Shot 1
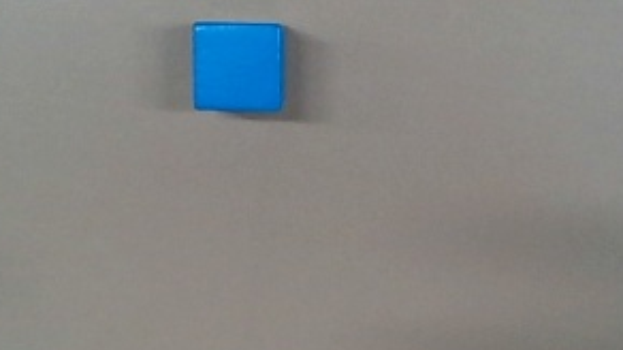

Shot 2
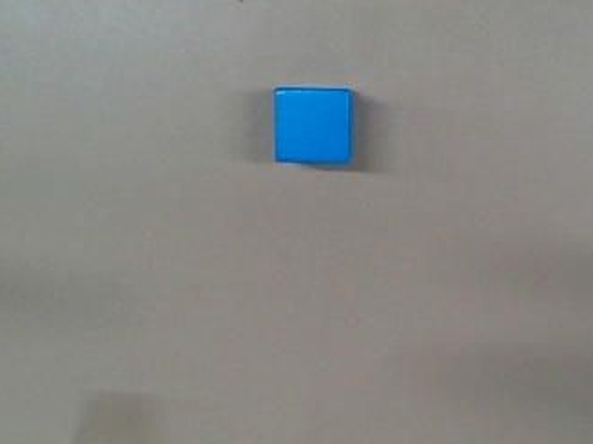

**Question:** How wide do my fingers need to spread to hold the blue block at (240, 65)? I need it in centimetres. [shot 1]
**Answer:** 5.4

